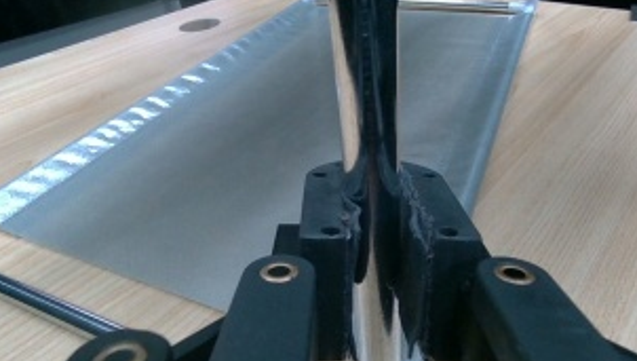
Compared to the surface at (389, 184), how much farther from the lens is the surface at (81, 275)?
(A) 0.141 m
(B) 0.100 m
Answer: (A)
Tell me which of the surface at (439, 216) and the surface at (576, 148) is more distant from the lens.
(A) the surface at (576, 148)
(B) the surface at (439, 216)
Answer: (A)
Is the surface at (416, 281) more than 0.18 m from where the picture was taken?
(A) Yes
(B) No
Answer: (B)
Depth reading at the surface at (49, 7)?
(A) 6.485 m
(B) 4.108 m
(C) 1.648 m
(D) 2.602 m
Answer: (C)
